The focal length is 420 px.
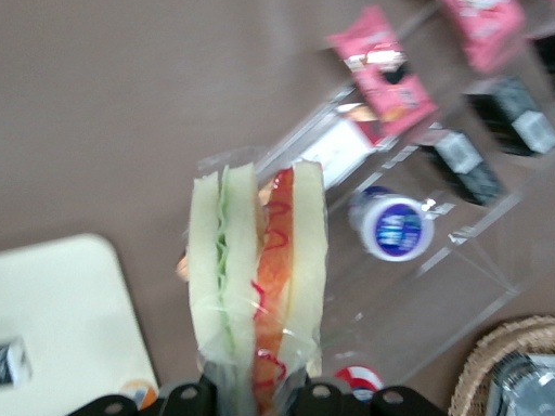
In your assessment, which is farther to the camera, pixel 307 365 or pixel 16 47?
pixel 16 47

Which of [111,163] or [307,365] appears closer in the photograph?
[307,365]

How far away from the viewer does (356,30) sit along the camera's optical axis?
0.419 meters

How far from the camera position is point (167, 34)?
1.569 feet

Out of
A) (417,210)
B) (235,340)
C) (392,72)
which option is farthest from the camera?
(392,72)

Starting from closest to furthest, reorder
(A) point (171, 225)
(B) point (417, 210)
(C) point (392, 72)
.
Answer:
(B) point (417, 210)
(C) point (392, 72)
(A) point (171, 225)

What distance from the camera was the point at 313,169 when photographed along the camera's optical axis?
153 mm

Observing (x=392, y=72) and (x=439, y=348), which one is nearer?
(x=392, y=72)

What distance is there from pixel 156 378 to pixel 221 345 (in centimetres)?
49.1

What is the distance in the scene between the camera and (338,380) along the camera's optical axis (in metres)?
0.118

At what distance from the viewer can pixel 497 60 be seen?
0.475 m

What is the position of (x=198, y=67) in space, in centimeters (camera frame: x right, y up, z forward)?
(-9.0, 16.2, 48.4)

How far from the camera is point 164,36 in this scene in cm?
47.9

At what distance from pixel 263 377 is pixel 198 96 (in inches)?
16.65

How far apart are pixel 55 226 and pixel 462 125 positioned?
20.01 inches

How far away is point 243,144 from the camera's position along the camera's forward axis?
49.9 centimetres

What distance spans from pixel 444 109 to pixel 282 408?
0.456 metres

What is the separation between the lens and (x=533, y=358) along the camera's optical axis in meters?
0.469

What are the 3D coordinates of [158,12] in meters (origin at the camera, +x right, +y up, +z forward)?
(-0.134, 0.221, 0.474)

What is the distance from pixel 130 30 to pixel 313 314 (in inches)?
18.04

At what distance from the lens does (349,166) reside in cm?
38.9

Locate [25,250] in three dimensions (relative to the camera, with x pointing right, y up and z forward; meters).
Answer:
(-0.315, -0.054, 0.524)

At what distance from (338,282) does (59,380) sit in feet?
1.291
